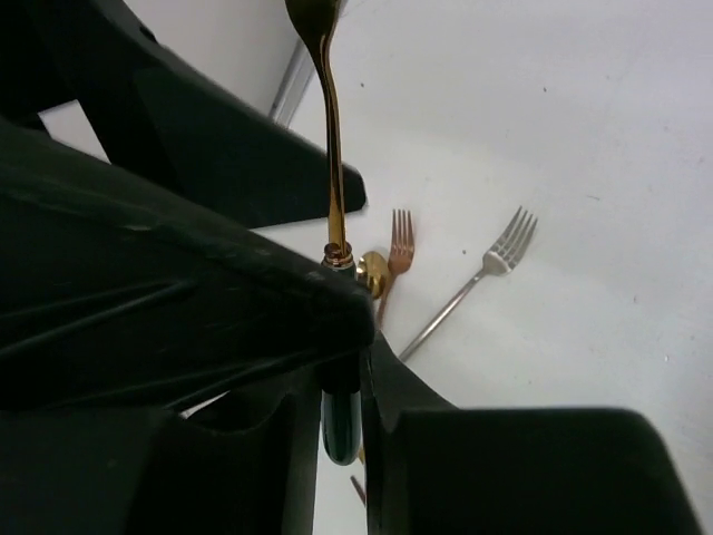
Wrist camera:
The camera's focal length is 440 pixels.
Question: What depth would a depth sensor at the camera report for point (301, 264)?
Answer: I'd say 83 mm.

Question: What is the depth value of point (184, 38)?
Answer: 584 mm from the camera.

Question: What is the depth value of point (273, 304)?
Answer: Roughly 82 mm from the viewpoint.

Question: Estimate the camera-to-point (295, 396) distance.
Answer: About 84 mm.

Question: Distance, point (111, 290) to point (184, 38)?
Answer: I get 628 mm.

